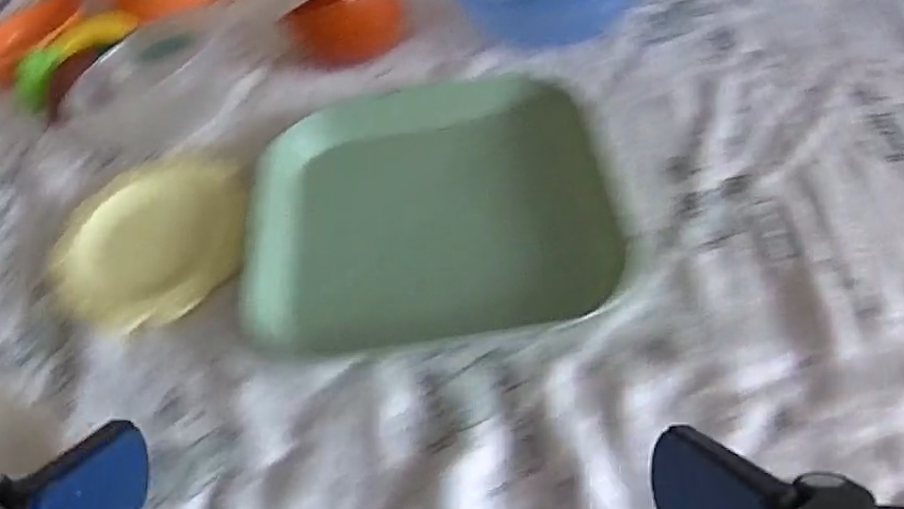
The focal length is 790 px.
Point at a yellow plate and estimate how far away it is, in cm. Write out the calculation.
Location: (154, 242)
Endpoints: (66, 309), (240, 179)
Size in pixels = sqrt((240 - 66)**2 + (309 - 179)**2) = 217 px
Real size ~ 9.6 cm
Depth = focal length * real size / size in pixels = 790 * 9.6 / 217 = 34.9 cm
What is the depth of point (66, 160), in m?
0.403
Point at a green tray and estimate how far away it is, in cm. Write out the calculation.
Location: (434, 209)
Endpoints: (248, 240), (607, 186)
Size in pixels = sqrt((607 - 248)**2 + (240 - 186)**2) = 363 px
Real size ~ 14.5 cm
Depth = focal length * real size / size in pixels = 790 * 14.5 / 363 = 31.6 cm
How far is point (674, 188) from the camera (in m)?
0.300
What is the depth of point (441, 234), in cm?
30.8
